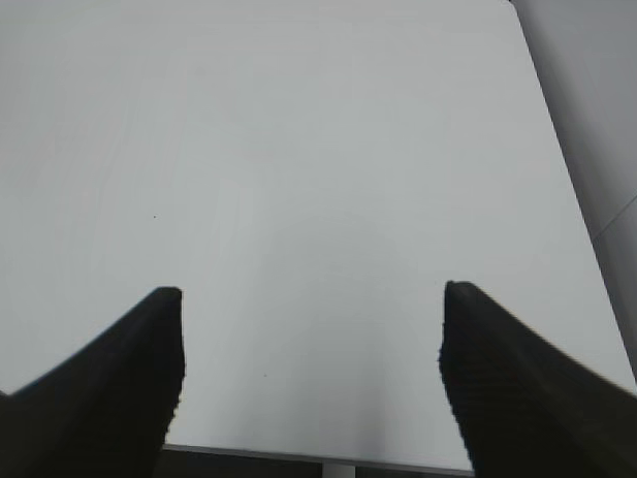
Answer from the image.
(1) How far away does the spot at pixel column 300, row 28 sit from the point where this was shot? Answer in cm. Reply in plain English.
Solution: In this image, the depth of the spot at pixel column 300, row 28 is roughly 56.2 cm.
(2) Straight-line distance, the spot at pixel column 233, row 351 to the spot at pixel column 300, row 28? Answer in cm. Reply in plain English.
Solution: The distance from the spot at pixel column 233, row 351 to the spot at pixel column 300, row 28 is 38.1 cm.
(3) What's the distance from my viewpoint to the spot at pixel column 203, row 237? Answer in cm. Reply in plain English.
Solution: Seen from the camera, the spot at pixel column 203, row 237 lies at a depth of 39.4 cm.
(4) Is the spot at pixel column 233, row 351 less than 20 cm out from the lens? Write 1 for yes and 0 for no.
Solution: 0
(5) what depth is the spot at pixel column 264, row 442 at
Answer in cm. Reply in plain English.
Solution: The distance from the camera to the spot at pixel column 264, row 442 is 31.9 cm.
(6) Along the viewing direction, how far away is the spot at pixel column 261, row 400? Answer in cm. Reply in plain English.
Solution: The range from the camera to the spot at pixel column 261, row 400 is 33.3 cm.
